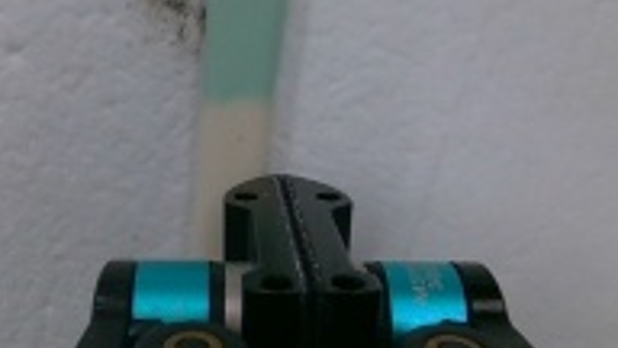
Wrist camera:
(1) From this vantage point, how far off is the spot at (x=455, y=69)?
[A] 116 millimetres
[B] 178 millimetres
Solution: [A] 116 millimetres
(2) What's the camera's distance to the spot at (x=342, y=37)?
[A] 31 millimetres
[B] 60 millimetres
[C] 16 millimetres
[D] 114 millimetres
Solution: [D] 114 millimetres
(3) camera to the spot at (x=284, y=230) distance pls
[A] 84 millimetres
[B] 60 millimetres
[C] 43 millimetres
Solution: [A] 84 millimetres
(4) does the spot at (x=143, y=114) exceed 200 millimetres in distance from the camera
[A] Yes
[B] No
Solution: [B] No
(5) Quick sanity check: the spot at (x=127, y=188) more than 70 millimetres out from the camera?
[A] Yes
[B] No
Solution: [A] Yes
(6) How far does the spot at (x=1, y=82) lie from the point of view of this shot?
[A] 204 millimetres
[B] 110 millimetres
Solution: [B] 110 millimetres
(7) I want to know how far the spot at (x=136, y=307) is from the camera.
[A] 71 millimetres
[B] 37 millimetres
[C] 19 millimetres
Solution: [A] 71 millimetres
